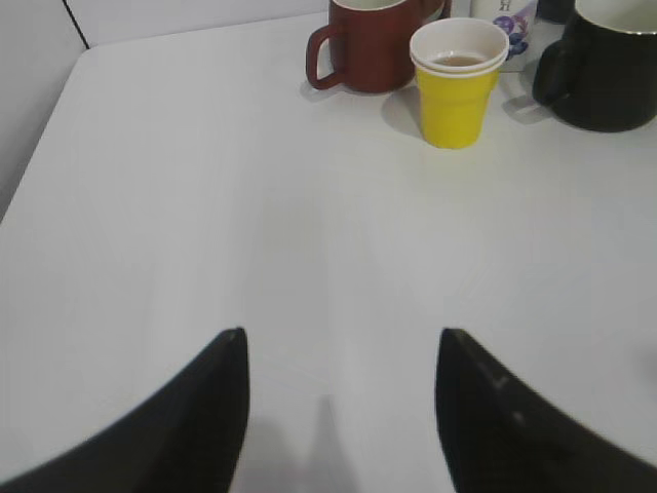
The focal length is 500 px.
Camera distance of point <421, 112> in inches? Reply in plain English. Looks like 18.1 inches.
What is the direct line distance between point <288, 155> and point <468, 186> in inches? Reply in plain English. My estimate is 6.1 inches.
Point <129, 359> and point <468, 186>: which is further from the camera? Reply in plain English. Point <468, 186>, by depth.
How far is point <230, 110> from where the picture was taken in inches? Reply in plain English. Approximately 19.5 inches.
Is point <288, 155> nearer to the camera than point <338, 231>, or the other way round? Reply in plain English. Closer: point <338, 231>
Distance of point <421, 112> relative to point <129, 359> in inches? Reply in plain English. Straight line: 12.4 inches.
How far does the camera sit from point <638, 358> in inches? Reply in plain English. It's 11.3 inches away.
